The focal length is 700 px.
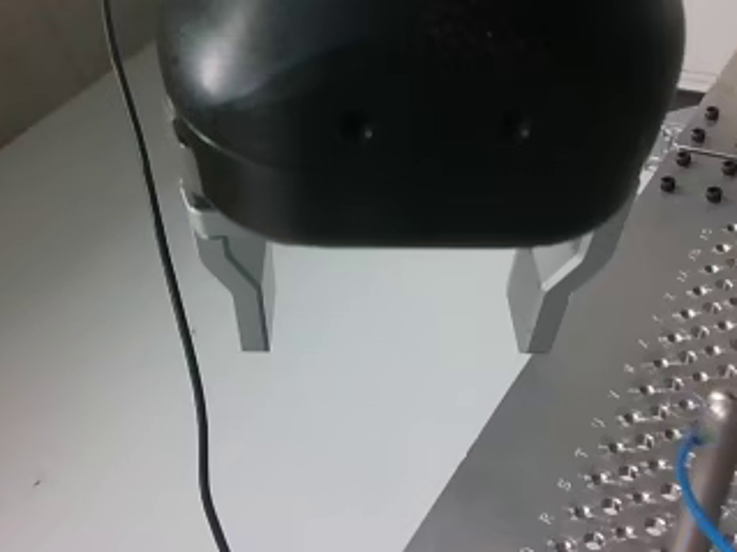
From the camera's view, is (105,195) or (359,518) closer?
(359,518)

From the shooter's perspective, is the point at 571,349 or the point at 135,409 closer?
the point at 571,349

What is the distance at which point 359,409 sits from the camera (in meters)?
1.25

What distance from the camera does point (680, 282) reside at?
1.378ft

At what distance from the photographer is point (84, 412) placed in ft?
4.46

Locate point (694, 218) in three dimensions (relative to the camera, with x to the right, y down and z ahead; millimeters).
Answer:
(207, -36, 456)

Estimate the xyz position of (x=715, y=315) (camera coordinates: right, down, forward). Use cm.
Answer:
(19.2, 2.2, 39.8)

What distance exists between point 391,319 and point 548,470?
104.0 cm

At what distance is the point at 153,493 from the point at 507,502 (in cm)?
100.2

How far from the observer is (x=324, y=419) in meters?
1.25

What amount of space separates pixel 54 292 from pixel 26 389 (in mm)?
291

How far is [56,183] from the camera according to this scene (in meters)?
2.01

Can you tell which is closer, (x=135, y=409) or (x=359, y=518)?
(x=359, y=518)

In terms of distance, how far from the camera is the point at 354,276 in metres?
1.51

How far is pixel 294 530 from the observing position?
1.11 meters

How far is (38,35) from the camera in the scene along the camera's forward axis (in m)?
2.27

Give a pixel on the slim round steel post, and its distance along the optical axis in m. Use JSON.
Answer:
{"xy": [715, 456], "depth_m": 0.195}

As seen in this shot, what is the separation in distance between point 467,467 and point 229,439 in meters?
0.97
